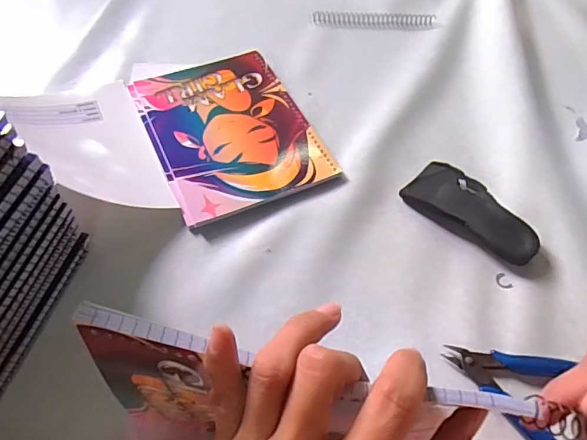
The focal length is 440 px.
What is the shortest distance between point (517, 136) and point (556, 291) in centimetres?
17.1

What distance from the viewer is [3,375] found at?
0.981 feet

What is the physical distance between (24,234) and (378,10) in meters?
0.51

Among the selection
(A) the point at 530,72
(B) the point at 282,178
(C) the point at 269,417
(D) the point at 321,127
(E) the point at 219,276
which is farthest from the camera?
(A) the point at 530,72

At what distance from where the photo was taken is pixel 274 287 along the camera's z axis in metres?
0.36

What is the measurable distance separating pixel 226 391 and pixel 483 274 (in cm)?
27.9

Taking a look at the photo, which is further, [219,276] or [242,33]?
[242,33]

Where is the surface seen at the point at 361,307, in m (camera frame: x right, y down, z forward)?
(0.054, 0.069, 0.355)

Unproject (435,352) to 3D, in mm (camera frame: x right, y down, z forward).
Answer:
(107, 100, 340)

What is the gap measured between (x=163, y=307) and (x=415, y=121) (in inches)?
12.49

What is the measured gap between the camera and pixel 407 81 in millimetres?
504

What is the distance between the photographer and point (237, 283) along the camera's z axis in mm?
359

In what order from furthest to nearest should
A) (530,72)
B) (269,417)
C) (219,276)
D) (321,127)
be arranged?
(530,72)
(321,127)
(219,276)
(269,417)

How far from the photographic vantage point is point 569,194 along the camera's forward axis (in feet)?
1.40

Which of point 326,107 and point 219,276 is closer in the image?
point 219,276

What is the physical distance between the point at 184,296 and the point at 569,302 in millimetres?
313

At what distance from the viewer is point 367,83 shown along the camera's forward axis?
0.50m

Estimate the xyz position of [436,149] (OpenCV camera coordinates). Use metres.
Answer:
(0.145, -0.072, 0.454)

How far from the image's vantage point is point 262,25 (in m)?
0.55

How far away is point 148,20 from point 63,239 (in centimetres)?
34.4

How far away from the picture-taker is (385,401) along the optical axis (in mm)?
166

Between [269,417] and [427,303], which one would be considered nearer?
[269,417]

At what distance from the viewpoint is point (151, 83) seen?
0.46 m
